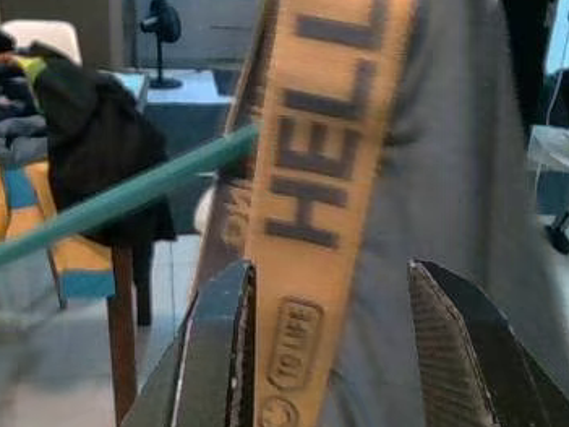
Seen from the camera, point (209, 383) lies at a depth of 3.1 in.
When point (427, 294) and point (28, 109) are compared by distance to the camera, the closer is point (427, 294).
The camera's distance to point (438, 294) comes out to 3.8 in.
Given point (229, 343) and point (70, 260), the farther one from the lens is point (70, 260).
The depth at point (235, 349) is 3.3 in.
Measured in 3D, the distance from point (427, 294) to point (209, 383) is 1.5 in.
Measured in 3D, the distance from point (70, 260) to point (28, 109) is 9.1 in.
